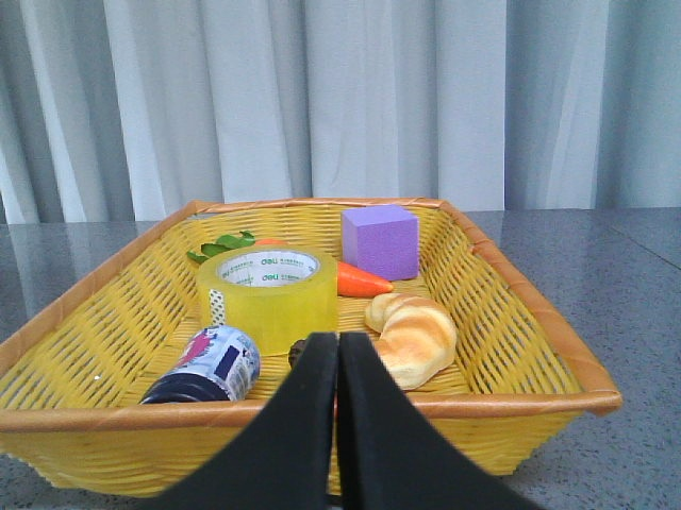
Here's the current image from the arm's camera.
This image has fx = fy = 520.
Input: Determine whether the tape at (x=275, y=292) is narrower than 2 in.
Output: No
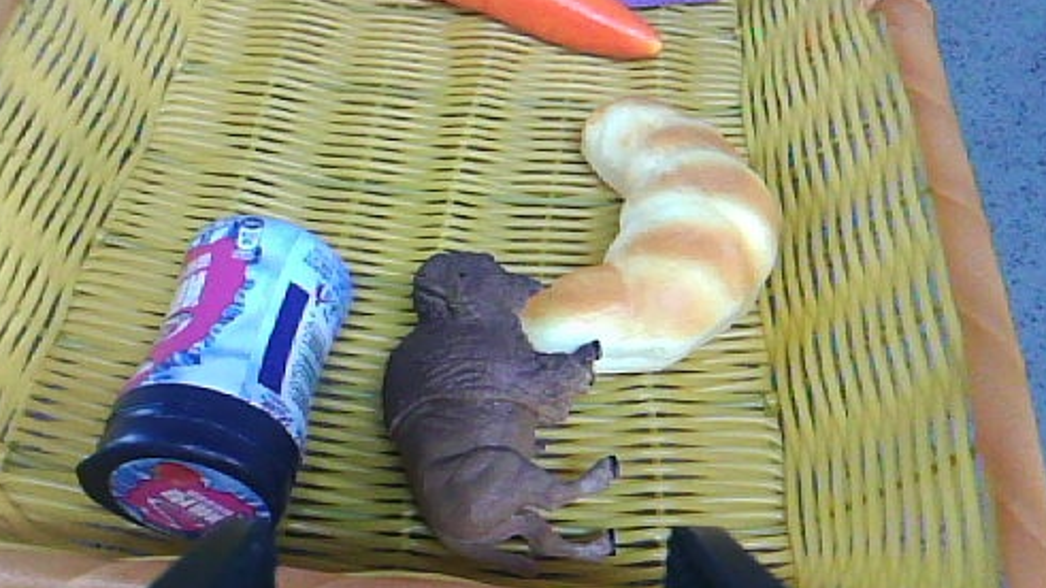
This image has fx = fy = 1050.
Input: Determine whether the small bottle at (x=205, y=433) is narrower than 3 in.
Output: Yes
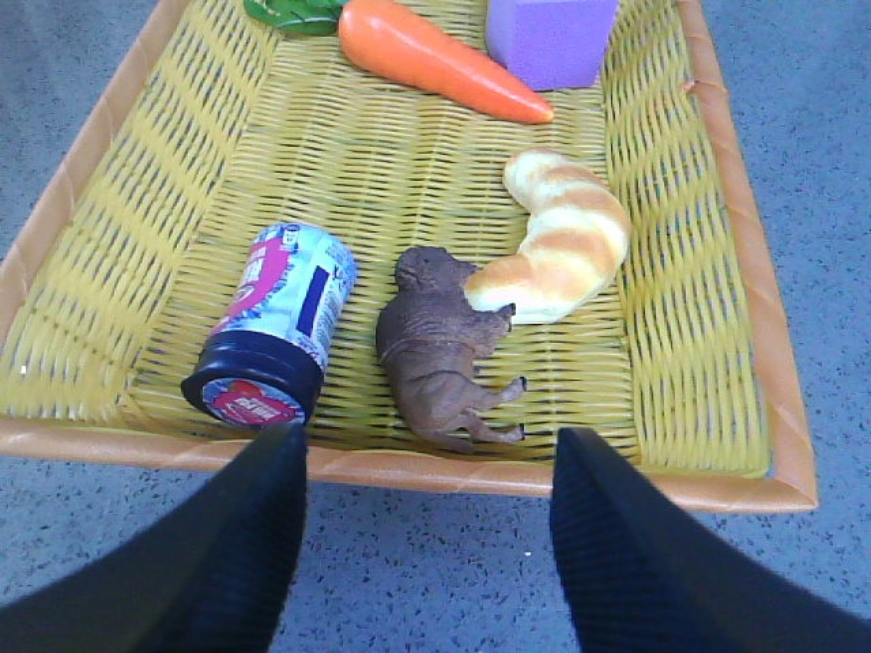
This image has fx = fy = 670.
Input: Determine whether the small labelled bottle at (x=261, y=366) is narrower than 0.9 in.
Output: No
